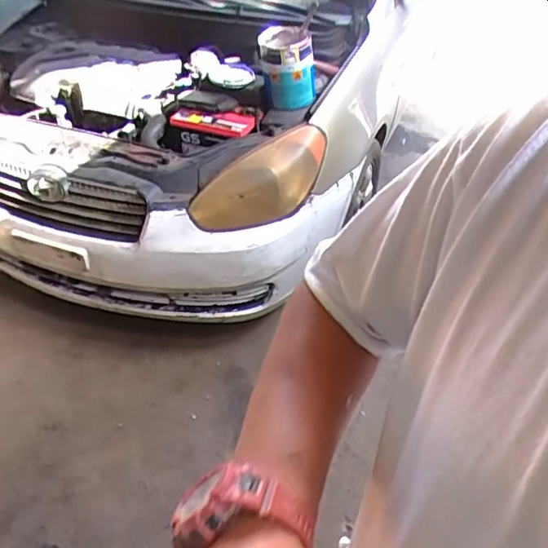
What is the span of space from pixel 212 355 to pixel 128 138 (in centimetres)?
80.1

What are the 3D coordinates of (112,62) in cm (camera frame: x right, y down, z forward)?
(-58.5, -76.8, 200.4)

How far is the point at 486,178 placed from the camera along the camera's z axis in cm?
29.3

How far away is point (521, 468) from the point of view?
23.9 cm

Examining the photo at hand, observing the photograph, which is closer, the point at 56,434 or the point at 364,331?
the point at 364,331

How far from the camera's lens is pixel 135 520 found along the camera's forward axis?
153.2cm

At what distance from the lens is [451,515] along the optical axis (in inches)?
10.75

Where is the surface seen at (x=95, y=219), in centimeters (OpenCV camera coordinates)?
(-55.2, -16.8, 170.9)

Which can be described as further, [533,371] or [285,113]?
[285,113]

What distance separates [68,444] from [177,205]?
2.669 feet

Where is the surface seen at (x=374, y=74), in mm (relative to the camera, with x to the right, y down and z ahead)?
(371, -735, 2034)

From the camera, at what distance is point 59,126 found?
1847 millimetres

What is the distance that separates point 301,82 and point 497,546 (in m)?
1.64

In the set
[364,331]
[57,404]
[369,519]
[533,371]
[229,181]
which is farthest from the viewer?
[57,404]

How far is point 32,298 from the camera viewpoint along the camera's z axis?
211.6 cm

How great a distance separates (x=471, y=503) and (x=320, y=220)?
1523 mm

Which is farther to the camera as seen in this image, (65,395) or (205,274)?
(65,395)

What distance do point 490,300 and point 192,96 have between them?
5.661ft

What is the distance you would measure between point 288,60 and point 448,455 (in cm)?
156.2

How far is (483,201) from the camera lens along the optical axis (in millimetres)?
292

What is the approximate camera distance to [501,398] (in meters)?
0.26

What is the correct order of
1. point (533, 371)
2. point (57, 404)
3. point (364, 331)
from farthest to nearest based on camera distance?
point (57, 404) > point (364, 331) > point (533, 371)

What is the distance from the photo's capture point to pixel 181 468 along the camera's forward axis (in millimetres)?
1726
